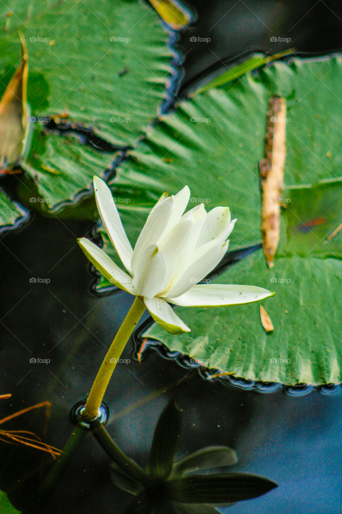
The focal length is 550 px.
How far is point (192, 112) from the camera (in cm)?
44.0
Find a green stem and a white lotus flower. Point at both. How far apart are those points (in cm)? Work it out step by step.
Green stem: at (112, 359), depth ~ 30.9 cm
White lotus flower: at (169, 257), depth ~ 28.3 cm
Difference in the image plane ~ 6.6 cm
Depth difference = 30.9 - 28.3 = 2.6 cm
Total distance = sqrt(difference in the image plane**2 + depth difference**2) = sqrt(6.6**2 + 2.6**2) = 7.1 cm
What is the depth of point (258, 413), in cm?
35.7
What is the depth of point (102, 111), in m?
0.451
